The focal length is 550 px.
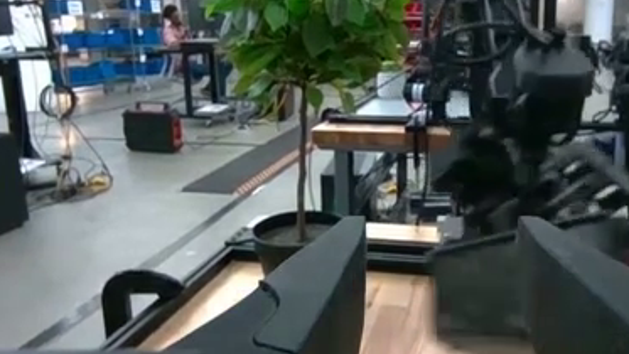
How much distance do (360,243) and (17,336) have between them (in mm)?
2666

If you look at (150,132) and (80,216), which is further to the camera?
(150,132)

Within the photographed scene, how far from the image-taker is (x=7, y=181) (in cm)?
354.4

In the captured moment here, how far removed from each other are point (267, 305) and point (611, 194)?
384 millimetres

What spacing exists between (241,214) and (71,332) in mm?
1375

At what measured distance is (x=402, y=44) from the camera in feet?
2.02

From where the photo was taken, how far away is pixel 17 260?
3.14m

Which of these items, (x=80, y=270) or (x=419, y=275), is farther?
(x=80, y=270)

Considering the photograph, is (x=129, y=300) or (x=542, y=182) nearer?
(x=542, y=182)

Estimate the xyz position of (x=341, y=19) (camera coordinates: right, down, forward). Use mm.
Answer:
(28, -158, 543)

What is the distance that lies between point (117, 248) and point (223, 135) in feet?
8.78

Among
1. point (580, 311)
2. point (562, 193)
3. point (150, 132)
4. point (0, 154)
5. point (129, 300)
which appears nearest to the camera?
point (580, 311)

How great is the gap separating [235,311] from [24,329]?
106.51 inches

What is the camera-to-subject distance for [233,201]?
3881mm

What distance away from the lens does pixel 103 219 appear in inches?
144.35

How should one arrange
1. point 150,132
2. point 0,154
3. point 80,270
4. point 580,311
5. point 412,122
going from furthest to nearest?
point 150,132, point 0,154, point 80,270, point 412,122, point 580,311

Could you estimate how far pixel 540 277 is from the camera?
0.09 meters

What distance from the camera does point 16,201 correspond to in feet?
11.86

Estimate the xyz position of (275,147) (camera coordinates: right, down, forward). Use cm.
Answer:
(-34.2, -28.1, 521.2)

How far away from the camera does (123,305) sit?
0.73 m

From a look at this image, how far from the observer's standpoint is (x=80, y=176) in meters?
4.45

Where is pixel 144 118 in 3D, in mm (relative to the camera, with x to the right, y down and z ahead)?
(-1518, -537, 5226)

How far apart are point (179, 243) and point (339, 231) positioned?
3238 millimetres
